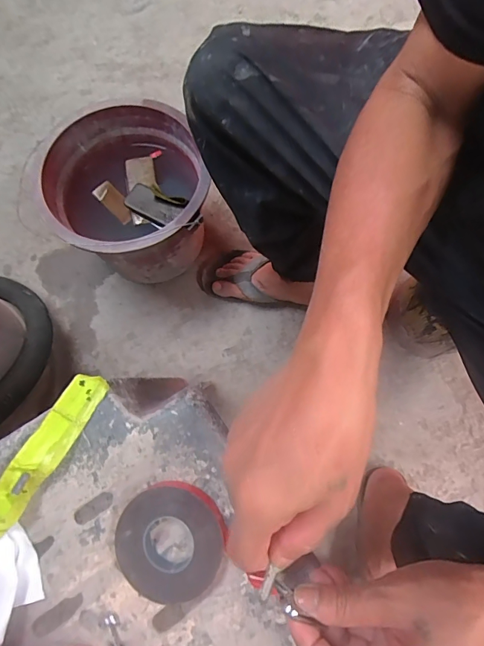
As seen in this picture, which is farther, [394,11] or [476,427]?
[394,11]

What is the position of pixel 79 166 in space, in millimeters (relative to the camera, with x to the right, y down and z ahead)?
(-276, -267, 652)

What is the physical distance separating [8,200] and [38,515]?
0.729 meters

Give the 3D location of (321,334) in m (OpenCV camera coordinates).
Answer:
(0.045, 0.007, 0.219)

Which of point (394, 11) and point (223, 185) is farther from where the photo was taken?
point (394, 11)

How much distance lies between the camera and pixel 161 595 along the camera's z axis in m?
0.284

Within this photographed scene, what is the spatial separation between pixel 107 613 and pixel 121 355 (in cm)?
48.3

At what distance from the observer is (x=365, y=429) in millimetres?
201

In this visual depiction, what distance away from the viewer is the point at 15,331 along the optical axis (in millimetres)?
624

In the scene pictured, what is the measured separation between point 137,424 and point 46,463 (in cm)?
7.3

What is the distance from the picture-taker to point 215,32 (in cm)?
35.5

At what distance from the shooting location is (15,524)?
0.295m

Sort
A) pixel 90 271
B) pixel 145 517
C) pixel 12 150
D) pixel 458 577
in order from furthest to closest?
1. pixel 12 150
2. pixel 90 271
3. pixel 145 517
4. pixel 458 577

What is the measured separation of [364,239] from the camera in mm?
236

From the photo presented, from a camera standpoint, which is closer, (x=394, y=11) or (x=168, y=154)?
(x=168, y=154)

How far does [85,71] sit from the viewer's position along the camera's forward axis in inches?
34.60

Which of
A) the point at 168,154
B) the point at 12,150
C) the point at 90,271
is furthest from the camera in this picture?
the point at 12,150

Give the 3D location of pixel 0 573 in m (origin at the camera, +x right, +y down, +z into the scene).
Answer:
(-0.187, 0.194, 0.296)

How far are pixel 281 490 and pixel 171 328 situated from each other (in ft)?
1.874

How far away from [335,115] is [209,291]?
1.441ft

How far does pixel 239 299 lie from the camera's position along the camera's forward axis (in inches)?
28.94

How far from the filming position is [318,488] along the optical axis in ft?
0.644

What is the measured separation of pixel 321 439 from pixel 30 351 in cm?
56.1
